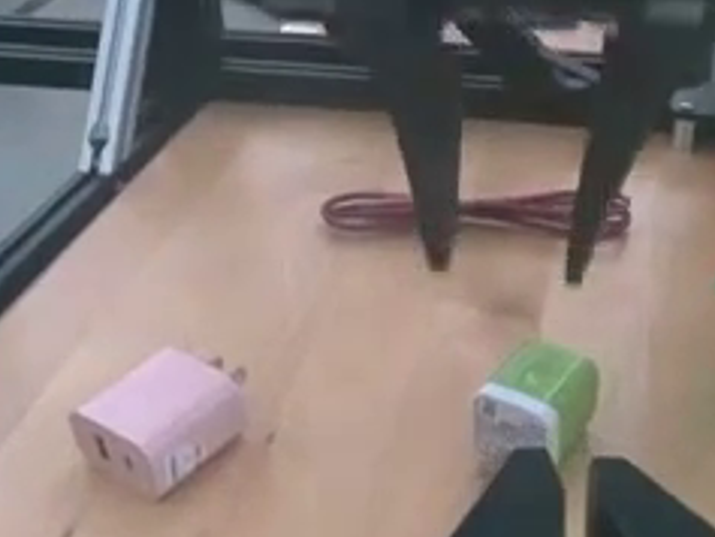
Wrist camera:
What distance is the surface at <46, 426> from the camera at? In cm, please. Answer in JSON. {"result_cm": 38.2}
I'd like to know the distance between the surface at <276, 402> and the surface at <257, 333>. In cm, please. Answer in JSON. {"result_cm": 4.9}
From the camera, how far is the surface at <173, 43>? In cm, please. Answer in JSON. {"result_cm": 62.0}
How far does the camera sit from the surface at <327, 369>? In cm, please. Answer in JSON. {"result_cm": 39.9}
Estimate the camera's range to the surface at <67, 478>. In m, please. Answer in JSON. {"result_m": 0.356}
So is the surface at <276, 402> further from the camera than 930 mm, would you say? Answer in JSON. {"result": false}
